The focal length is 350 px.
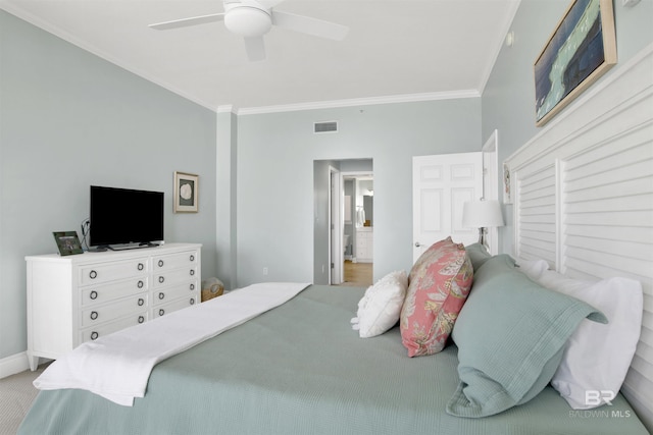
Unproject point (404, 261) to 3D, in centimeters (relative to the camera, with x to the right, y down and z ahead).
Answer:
(103, 58, 468)

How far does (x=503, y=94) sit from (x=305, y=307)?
2433 mm

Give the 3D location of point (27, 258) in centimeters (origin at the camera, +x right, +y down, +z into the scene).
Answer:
(-231, 31, 273)

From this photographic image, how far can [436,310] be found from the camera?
1.35 m

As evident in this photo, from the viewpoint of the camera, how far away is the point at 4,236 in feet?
8.65

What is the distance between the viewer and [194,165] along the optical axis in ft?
15.4

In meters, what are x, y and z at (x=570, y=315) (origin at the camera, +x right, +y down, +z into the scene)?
(0.63, 0.25, 0.91)

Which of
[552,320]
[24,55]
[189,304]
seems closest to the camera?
[552,320]

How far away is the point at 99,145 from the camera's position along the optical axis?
133 inches

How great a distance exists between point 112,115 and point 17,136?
3.03 ft

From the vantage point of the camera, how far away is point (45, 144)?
291 cm

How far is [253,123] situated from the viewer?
5.24 metres

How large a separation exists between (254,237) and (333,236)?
65.9 inches

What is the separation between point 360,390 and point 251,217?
4358 mm

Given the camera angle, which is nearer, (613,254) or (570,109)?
(613,254)

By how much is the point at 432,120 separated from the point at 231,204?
9.85 ft

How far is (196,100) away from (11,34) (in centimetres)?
211

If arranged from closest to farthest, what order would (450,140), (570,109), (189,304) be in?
1. (570,109)
2. (189,304)
3. (450,140)

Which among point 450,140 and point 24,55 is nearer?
point 24,55

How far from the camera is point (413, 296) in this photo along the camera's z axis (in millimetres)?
1478

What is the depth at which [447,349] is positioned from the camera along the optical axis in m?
1.39

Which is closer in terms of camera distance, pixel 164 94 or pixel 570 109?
pixel 570 109

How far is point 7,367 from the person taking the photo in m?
2.65
